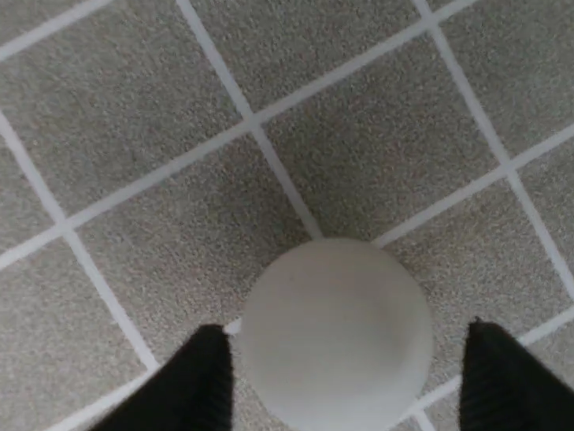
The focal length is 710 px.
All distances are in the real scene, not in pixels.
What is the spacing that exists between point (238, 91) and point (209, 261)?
39mm

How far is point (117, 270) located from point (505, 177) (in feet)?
0.302

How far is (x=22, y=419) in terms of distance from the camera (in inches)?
6.48

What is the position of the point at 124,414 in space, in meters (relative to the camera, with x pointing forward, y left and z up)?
(0.088, 0.019, -0.024)

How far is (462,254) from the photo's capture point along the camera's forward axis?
0.167 m

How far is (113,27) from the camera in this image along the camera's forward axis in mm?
159

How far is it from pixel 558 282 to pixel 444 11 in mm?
70

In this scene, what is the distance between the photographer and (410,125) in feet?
0.537

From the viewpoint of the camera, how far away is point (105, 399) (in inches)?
6.50

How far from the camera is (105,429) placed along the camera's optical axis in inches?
3.34

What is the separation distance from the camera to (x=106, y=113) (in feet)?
0.525

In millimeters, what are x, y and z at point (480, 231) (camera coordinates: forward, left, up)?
(166, -46, -4)

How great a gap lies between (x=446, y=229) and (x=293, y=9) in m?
0.062

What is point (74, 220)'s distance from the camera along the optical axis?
0.162 metres

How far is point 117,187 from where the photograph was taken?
16.2 centimetres

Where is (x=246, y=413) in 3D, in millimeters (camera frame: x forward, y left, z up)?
(167, 9, -46)

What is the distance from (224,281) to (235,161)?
28 millimetres

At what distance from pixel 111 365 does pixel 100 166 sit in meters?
0.045
